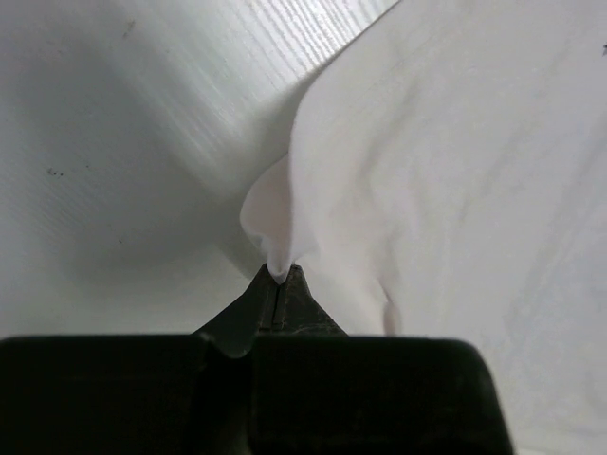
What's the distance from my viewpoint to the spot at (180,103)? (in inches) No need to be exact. Depth: 6 in.
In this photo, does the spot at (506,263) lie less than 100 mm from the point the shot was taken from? No
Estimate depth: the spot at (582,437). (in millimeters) It's 398 mm away.
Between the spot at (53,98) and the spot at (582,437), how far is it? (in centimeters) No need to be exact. Straight line: 55 cm.
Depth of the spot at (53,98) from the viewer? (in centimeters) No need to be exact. Around 14 cm.
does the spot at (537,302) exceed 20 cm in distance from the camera Yes
